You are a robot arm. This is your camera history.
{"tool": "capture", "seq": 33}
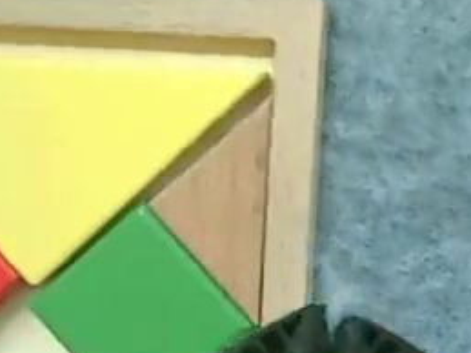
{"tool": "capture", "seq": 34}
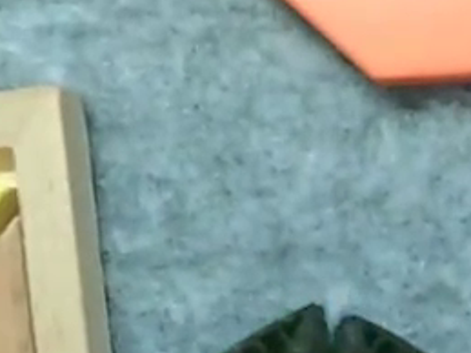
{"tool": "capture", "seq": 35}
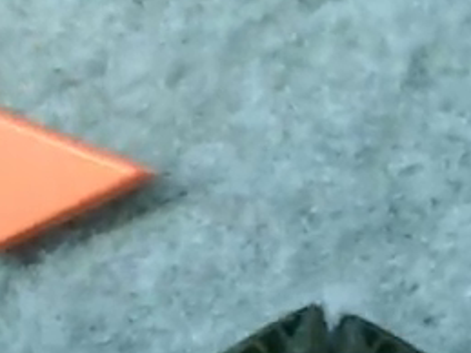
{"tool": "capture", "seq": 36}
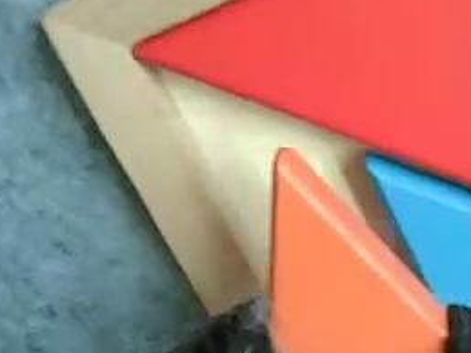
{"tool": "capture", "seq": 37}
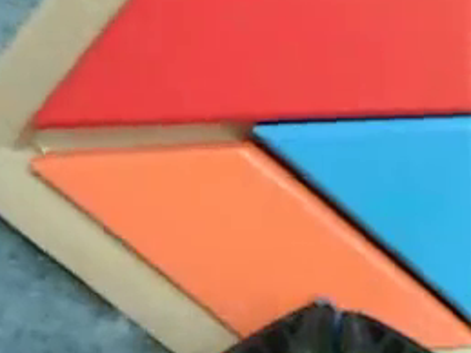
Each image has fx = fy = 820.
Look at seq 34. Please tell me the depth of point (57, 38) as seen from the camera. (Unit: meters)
That's 0.155 metres.
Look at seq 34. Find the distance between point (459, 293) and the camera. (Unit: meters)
I'd say 0.135 metres.
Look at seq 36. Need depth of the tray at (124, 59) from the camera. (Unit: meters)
It's about 0.126 metres away.
